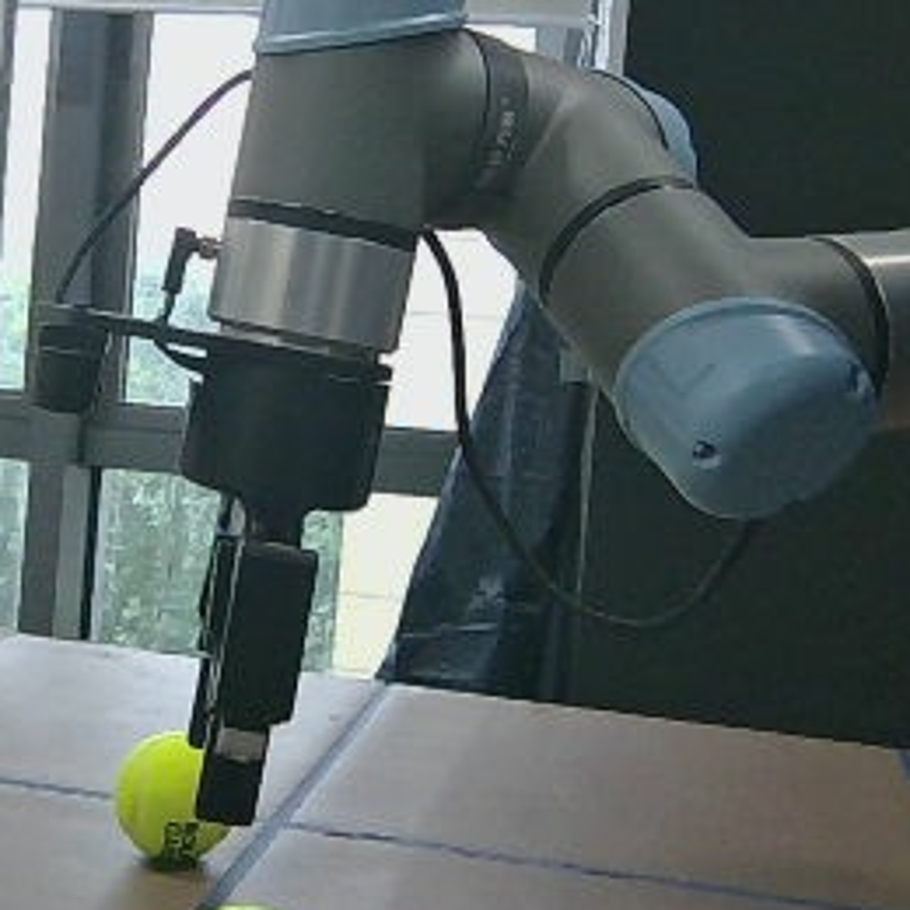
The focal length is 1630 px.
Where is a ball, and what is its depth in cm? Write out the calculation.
Pixel: (159, 775)
Opposite edges: (143, 739), (185, 865)
Span in the image = √((185 - 143)² + (865 - 739)²) = 133 px
Physical span ≈ 6.9 cm
Depth = focal length × physical span / span in the image = 1630 × 6.9 / 133 = 84.6 cm
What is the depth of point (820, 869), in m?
0.94
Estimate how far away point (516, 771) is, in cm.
109.7
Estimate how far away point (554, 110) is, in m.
0.60
